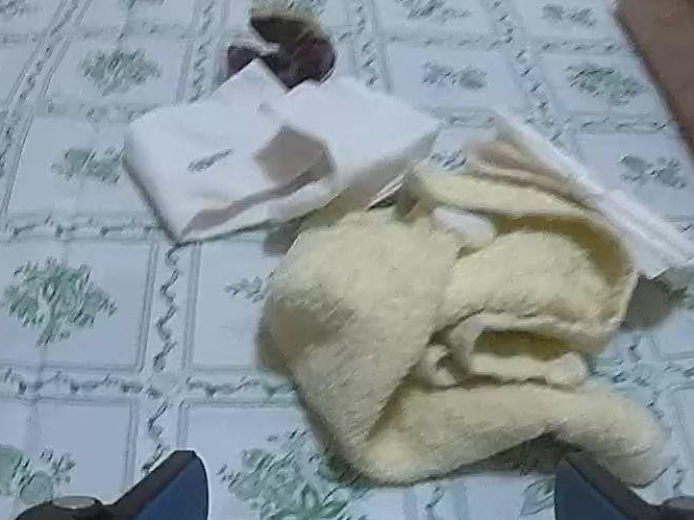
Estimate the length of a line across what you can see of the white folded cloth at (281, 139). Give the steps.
Physical span ≈ 14.6 cm
Edges: (131, 171), (421, 110)
Span in pixels = √((421 − 131)² + (171 − 110)²) = 296 px
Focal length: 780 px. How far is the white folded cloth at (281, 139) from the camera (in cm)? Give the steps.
Distance from the camera = focal length × physical span ÷ span in pixels = 780 × 14.6 ÷ 296 = 38.5 cm
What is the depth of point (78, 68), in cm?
42.5
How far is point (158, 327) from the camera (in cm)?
31.3
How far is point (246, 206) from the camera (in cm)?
35.3
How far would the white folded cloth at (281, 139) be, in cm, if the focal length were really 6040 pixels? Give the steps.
Distance from the camera = focal length × physical span ÷ span in pixels = 6040 × 14.6 ÷ 296 = 297.9 cm
